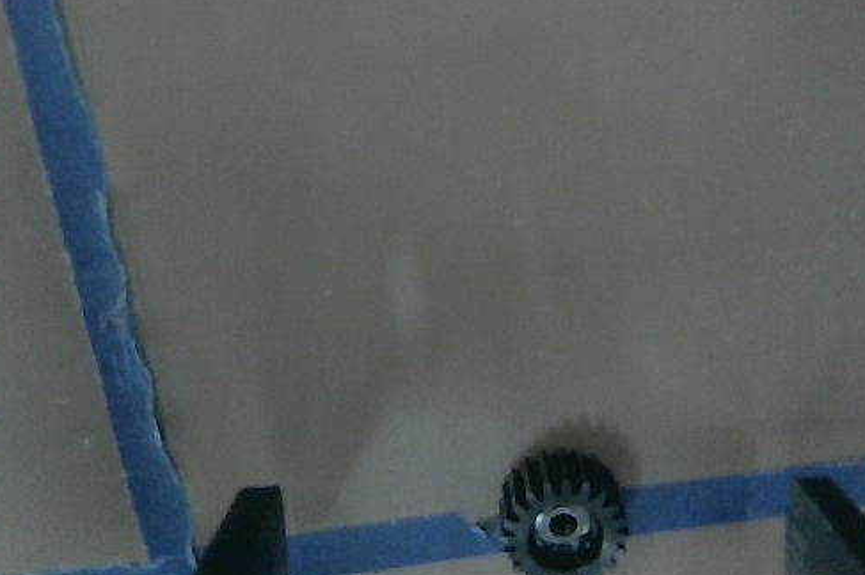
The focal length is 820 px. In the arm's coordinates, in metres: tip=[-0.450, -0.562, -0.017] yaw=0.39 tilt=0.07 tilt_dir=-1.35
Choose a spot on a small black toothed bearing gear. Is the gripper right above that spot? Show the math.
Small black toothed bearing gear: at (563, 529)
Going straight down, the gripper lands at: (528, 500)
Offset right in the picture: about 0.005 m
Offset up in the picture: about 0.002 m
Picture right, in the arm's axes = (cos(yaw), sin(yaw)) = (cos(0.39), sin(0.39)) = (0.925, 0.380)
Picture up, in the arm's axes = (-sin(yaw), cos(yaw)) = (-0.380, 0.925)
Move = offset right * picture right + offset up * picture up = 0.005 * (0.925, 0.380) + 0.002 * (-0.380, 0.925) = (0.004, 0.004) m
Goal = tip + move = (-0.450, -0.562) + (0.004, 0.004) = (-0.446, -0.558) m
Length of the move = sqrt(0.004^2 + 0.004^2) = 0.006 m
Lined up (within 0.02 m)? 0.006 < 0.02, so yes
